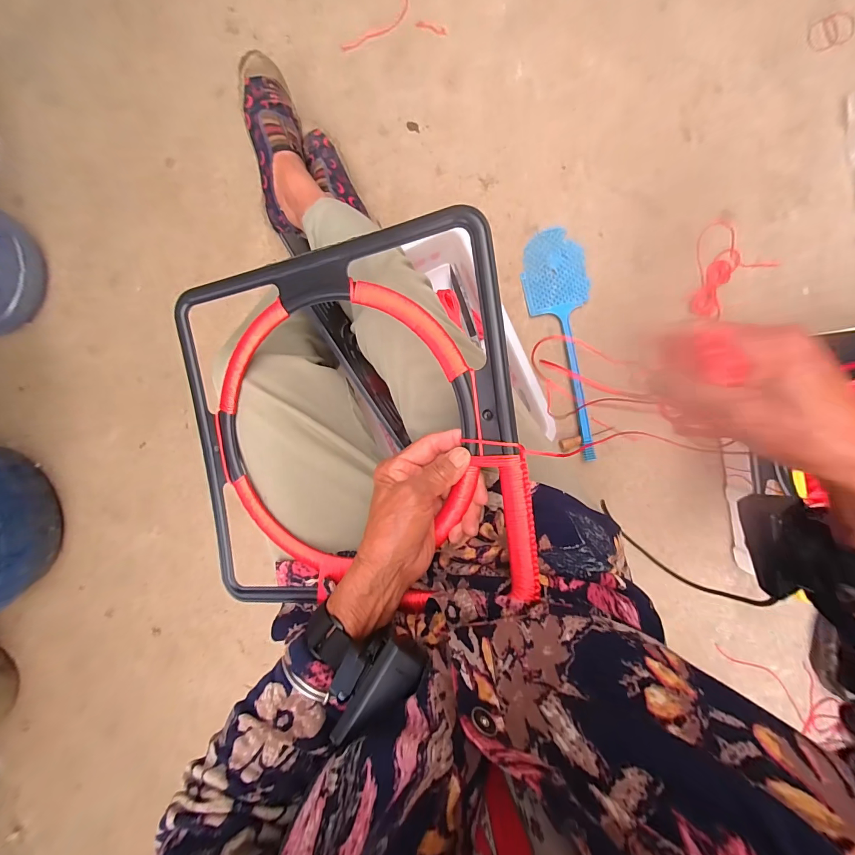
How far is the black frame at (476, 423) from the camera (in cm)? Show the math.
Endpoints: (313, 251), (313, 600)
True size ≈ 32.0 cm
Size in the image = 600 - 251 = 349 px
Focal length ≈ 370 px
Depth = focal length × true size / size in the image = 370 × 32.0 / 349 = 33.9 cm
